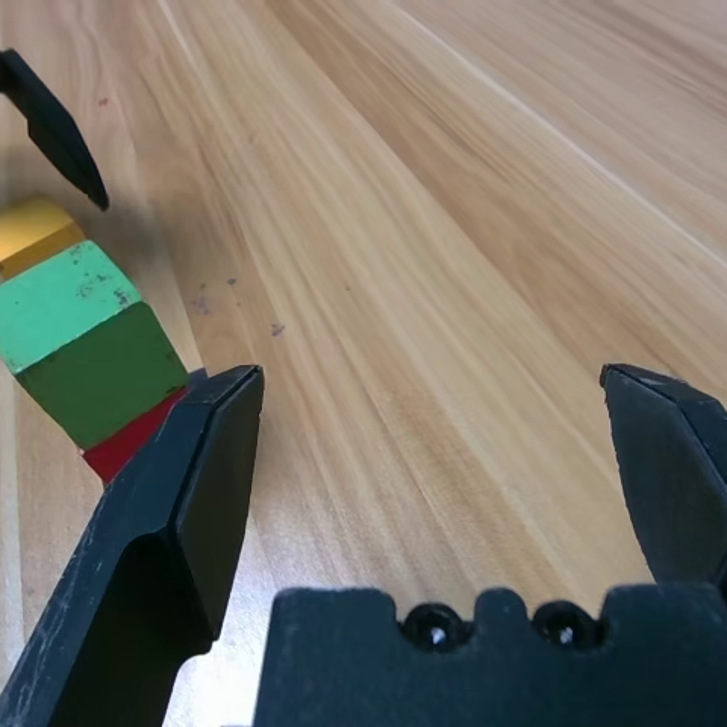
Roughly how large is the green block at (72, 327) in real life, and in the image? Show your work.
Physical size ~ 5.5 cm
Opposite edges: (32, 267), (133, 419)
Size in pixels = sqrt((133 - 32)**2 + (419 - 267)**2) = 182 px
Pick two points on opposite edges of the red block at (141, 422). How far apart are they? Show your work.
Physical size ~ 3.4 cm
Opposite edges: (94, 470), (168, 396)
Size in pixels = sqrt((168 - 94)**2 + (470 - 396)**2) = 105 px
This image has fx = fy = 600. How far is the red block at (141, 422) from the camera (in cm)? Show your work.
Distance from the camera = focal length * physical size / size in pixels = 600 * 3.4 / 105 = 19.4 cm
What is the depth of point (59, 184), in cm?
36.1
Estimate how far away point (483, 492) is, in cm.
20.6
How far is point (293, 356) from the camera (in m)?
0.255
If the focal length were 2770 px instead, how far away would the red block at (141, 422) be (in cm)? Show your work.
Distance from the camera = focal length * physical size / size in pixels = 2770 * 3.4 / 105 = 89.7 cm
